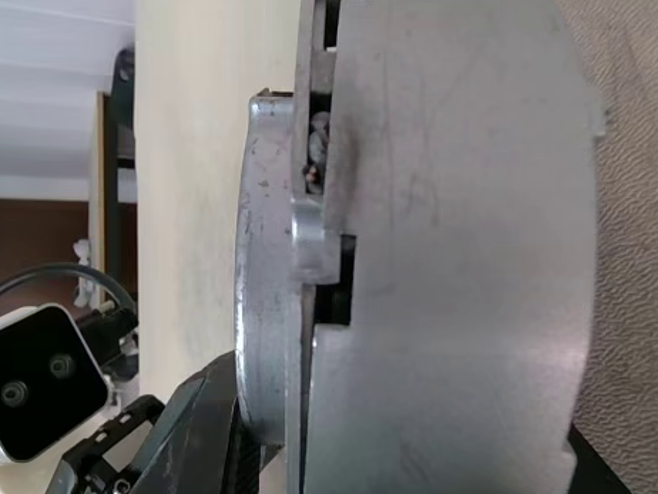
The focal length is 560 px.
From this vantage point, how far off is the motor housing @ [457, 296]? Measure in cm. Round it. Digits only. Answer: 6
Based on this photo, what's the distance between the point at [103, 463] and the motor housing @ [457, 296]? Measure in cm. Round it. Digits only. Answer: 14
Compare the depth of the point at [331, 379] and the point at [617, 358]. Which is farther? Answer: point at [617, 358]
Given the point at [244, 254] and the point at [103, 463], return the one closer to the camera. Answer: point at [244, 254]
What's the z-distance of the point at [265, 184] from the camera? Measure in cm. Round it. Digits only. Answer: 7
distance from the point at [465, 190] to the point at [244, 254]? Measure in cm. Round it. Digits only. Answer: 3
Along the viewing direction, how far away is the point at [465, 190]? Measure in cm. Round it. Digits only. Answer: 6
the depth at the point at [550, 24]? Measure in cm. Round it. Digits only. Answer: 7
